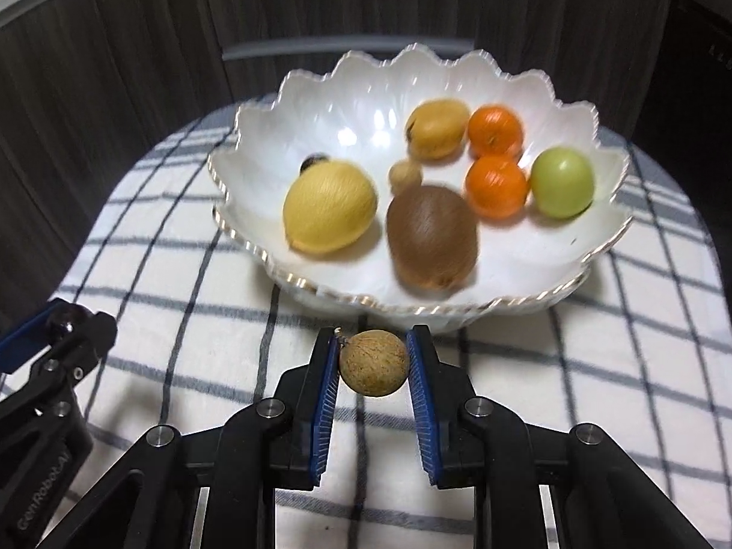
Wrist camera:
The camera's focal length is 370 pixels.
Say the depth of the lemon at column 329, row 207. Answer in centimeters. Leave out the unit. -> 21.2
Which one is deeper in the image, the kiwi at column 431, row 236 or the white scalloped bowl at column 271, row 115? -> white scalloped bowl
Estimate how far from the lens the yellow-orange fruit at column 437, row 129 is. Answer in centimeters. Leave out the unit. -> 28.1
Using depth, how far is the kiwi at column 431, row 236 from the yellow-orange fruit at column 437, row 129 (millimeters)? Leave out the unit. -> 122
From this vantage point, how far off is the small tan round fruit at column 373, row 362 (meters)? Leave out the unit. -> 0.106
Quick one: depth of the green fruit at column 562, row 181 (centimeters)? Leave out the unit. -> 21.2
